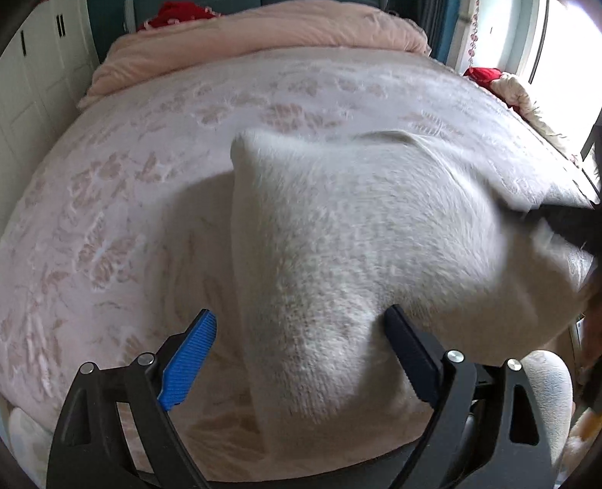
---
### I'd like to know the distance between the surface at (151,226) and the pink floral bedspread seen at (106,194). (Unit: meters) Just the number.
0.127

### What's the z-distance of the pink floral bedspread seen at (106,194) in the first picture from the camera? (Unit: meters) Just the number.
0.238

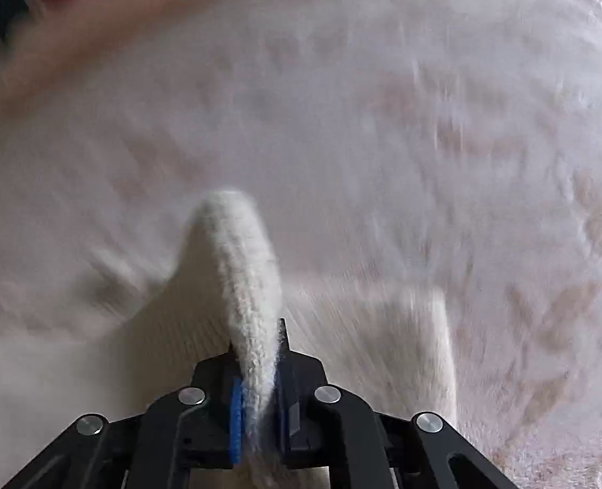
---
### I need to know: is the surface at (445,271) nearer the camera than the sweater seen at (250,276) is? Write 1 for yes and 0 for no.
0

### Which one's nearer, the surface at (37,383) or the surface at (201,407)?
surface at (201,407)

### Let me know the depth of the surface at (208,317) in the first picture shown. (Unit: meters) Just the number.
0.107

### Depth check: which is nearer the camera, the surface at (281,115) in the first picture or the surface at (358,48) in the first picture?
surface at (281,115) in the first picture

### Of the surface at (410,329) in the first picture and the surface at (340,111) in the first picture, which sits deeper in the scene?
surface at (340,111) in the first picture

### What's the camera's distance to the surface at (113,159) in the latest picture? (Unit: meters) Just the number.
0.300

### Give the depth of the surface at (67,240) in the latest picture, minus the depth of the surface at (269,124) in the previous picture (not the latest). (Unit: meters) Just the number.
-0.067

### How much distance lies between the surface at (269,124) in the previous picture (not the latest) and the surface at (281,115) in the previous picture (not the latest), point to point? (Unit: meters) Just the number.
0.035

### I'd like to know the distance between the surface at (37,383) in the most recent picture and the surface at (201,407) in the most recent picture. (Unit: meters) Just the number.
0.198

